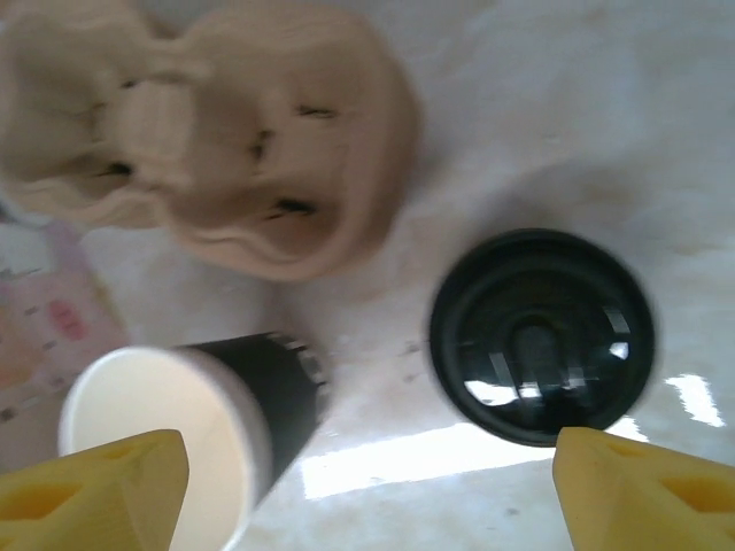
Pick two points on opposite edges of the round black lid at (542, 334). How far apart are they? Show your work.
Real size ≈ 8.4 cm
Endpoints: (435, 369), (646, 302)
Size in the image = √((646 − 435)² + (369 − 302)²) = 221 px
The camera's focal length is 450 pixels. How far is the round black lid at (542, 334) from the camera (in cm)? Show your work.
Depth = focal length × real size / size in the image = 450 × 8.4 / 221 = 17.1 cm
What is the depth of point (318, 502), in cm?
27.0
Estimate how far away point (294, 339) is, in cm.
25.5
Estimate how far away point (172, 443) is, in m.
0.088
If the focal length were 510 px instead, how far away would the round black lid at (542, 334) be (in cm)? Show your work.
Depth = focal length × real size / size in the image = 510 × 8.4 / 221 = 19.4 cm
